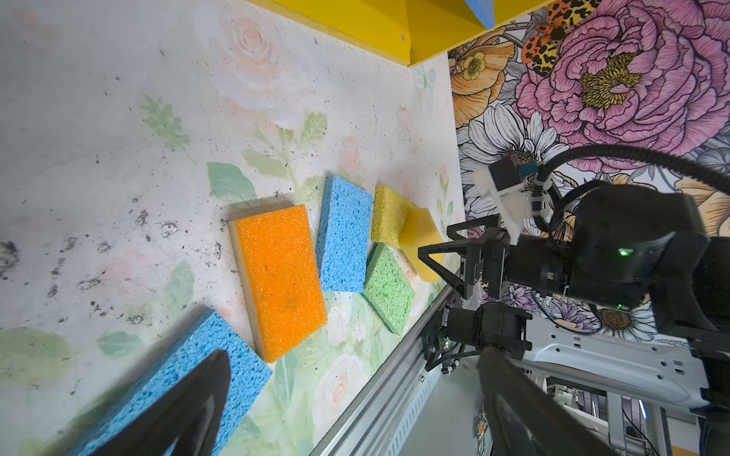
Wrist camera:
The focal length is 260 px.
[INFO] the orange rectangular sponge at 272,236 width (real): 2.7 inches
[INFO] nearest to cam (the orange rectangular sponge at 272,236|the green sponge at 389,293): the orange rectangular sponge
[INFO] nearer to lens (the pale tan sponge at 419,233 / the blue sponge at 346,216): the blue sponge
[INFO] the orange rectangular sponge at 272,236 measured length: 4.6 inches
